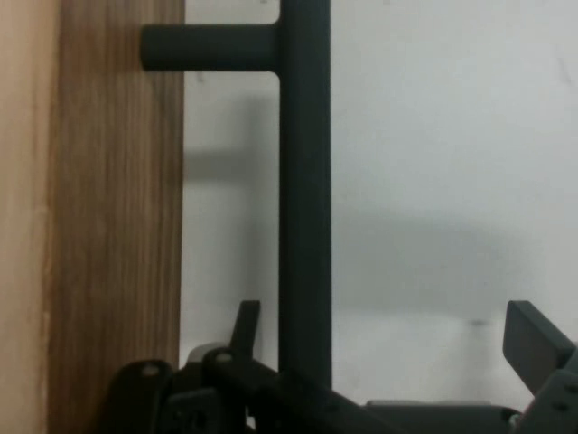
Looking through the camera, point <187, 33> is about 15 centimetres away.
The real-world distance between point <187, 33> and point <494, 255> is approximately 15 centimetres.
The photo places point <360, 51> at a depth of 23 centimetres.
From the viewpoint of this photo, point <396, 44> is 23 centimetres away.
The distance between the lens and point <385, 51> is 23 centimetres.
